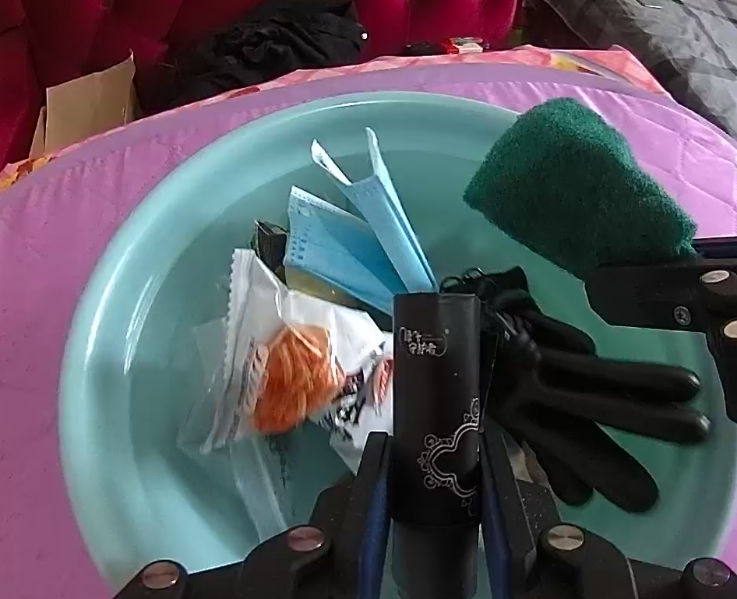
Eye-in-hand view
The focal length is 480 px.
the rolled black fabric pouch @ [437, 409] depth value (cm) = 10
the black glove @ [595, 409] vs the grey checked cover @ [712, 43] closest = black glove
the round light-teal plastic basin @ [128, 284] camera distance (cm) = 18
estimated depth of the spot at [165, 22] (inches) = 31
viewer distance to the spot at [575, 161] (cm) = 13
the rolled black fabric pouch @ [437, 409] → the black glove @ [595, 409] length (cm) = 11
